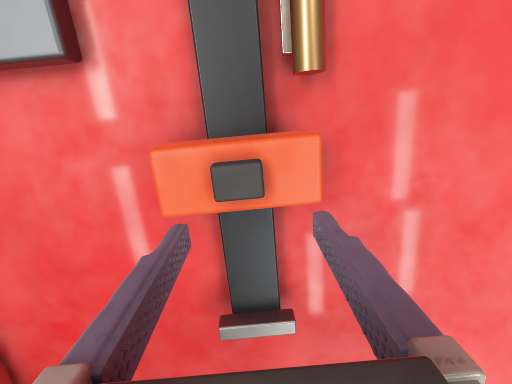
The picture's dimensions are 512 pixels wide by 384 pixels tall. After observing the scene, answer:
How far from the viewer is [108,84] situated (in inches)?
9.97

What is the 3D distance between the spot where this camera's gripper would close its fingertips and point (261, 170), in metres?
0.048

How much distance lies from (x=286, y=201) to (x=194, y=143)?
0.091 metres

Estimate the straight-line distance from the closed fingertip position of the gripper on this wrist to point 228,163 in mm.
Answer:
55

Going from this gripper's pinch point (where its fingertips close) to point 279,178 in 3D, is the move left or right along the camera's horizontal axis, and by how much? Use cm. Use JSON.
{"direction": "right", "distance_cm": 2.3}

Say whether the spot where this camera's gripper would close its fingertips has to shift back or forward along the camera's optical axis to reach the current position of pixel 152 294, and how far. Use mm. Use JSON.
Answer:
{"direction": "back", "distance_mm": 63}

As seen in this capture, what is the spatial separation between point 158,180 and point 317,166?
13.0cm

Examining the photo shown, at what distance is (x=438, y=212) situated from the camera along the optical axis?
303mm

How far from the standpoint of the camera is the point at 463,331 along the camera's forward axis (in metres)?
0.357

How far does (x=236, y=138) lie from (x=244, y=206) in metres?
0.059

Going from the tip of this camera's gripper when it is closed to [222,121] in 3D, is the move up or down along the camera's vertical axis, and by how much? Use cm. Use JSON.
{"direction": "up", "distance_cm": 9.2}

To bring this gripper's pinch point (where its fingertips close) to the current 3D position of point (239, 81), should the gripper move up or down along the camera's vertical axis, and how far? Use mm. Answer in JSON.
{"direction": "up", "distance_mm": 127}

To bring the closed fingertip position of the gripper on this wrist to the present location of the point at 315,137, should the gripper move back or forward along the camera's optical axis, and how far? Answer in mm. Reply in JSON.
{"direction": "forward", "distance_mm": 34}

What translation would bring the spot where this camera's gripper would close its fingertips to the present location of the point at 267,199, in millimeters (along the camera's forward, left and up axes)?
(47, -13, 18)

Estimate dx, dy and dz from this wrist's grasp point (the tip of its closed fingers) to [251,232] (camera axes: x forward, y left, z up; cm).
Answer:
(11.3, 0.2, -2.0)

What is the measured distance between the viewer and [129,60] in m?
0.248

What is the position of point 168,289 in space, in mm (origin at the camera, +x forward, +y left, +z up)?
(122, 42, -47)

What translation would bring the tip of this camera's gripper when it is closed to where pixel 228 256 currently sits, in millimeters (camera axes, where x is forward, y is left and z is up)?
(120, 28, -49)

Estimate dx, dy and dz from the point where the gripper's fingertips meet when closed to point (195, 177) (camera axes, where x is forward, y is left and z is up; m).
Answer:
(0.040, 0.046, 0.036)

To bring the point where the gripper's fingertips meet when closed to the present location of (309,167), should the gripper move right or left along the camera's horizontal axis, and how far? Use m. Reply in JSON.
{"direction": "right", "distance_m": 0.047}
